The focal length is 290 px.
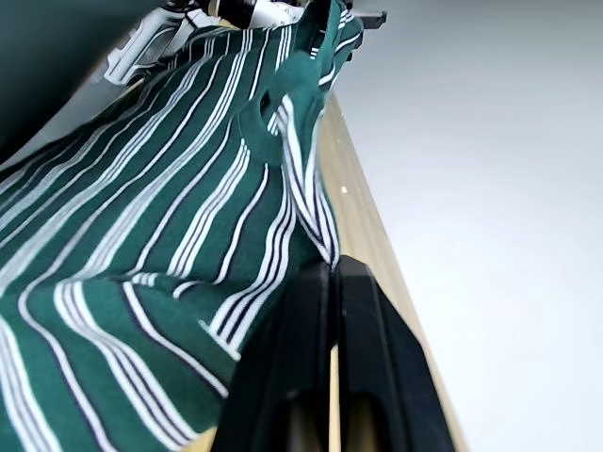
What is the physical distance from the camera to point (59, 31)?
0.126 metres

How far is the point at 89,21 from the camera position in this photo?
0.421ft

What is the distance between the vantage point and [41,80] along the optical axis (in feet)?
0.568

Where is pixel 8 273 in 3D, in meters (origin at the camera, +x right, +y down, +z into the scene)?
(-0.165, 0.018, 0.156)

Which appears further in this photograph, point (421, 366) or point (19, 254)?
point (19, 254)

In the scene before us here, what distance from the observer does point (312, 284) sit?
0.075 meters

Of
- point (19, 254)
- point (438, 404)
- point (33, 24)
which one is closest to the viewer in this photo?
point (438, 404)

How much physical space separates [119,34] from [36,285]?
0.141 m

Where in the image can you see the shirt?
(171, 208)

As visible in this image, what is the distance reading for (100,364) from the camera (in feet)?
0.402

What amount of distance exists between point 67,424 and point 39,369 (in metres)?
0.028

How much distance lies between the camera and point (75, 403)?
119 mm

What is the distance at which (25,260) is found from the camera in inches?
6.39

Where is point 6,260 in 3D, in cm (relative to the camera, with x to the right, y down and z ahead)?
(-17.3, 1.1, 16.3)

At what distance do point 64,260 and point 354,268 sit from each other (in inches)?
6.57

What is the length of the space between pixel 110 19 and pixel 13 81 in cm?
7.8

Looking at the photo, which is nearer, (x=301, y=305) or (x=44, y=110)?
(x=301, y=305)

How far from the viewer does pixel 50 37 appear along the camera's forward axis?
0.126 m
